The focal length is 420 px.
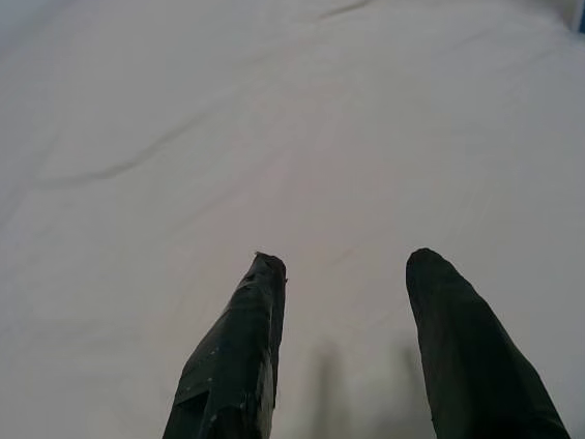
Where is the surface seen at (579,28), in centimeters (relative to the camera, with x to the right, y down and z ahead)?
(17.9, -11.9, 26.3)

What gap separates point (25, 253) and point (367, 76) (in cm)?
31.1

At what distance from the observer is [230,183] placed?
30.8cm

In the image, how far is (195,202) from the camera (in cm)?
31.1

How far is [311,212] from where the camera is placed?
0.264 m

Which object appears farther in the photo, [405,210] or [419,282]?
[405,210]

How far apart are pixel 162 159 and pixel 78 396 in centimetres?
18.6

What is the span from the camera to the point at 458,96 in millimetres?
272

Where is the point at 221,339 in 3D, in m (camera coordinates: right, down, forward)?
(-0.012, 0.020, 0.072)

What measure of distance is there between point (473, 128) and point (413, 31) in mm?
112

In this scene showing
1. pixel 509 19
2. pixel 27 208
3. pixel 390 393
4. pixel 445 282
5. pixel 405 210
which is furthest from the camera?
pixel 27 208

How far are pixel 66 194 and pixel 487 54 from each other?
1.169 feet

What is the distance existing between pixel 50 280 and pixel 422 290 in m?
0.318

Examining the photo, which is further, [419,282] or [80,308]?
[80,308]

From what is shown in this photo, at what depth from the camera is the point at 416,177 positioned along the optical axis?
250 millimetres

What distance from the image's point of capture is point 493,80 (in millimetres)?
268

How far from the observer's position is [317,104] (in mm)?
319

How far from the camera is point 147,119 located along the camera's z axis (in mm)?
399

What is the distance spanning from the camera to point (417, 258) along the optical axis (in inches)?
3.96

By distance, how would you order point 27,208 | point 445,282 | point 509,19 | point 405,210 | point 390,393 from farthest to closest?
point 27,208
point 509,19
point 405,210
point 390,393
point 445,282

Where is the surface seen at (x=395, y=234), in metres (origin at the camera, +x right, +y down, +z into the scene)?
(0.057, 0.008, 0.233)

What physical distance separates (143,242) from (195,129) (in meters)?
0.109

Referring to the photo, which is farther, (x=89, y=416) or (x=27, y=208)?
(x=27, y=208)
